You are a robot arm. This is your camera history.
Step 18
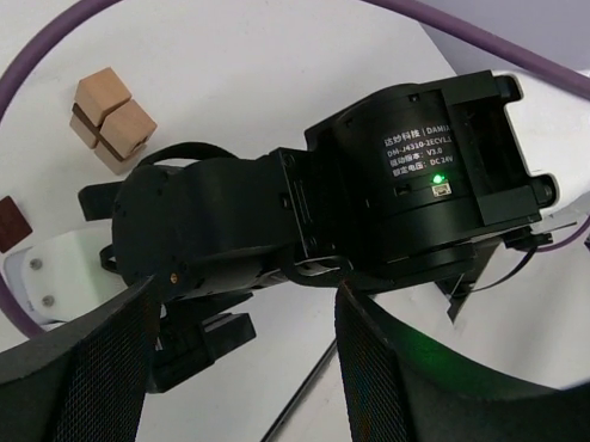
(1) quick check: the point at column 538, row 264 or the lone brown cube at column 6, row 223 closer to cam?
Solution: the lone brown cube at column 6, row 223
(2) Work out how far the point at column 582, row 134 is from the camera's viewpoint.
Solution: 19.9 cm
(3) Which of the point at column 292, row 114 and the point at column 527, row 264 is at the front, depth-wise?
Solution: the point at column 292, row 114
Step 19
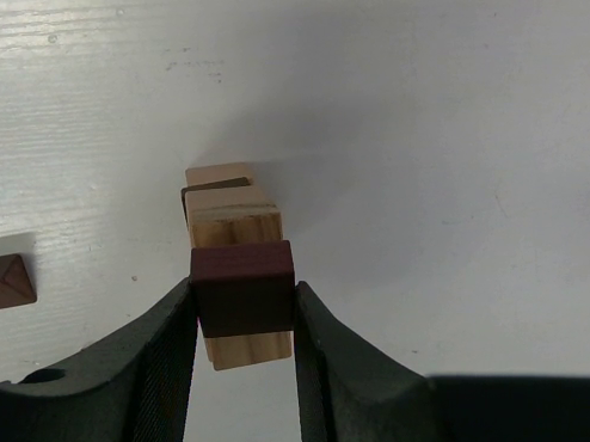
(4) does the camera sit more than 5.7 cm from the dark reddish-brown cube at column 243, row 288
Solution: yes
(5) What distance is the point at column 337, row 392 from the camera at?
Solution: 6.7 cm
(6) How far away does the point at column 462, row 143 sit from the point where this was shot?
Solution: 26.1 cm
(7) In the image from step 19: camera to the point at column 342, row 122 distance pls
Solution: 24.0 cm
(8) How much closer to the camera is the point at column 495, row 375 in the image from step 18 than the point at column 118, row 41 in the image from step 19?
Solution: 12.3 cm
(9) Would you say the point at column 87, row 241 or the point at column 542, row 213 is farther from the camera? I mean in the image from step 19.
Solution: the point at column 542, row 213
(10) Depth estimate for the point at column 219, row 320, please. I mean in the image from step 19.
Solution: 14.2 cm
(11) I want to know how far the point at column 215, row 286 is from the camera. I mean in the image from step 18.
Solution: 19.0 cm
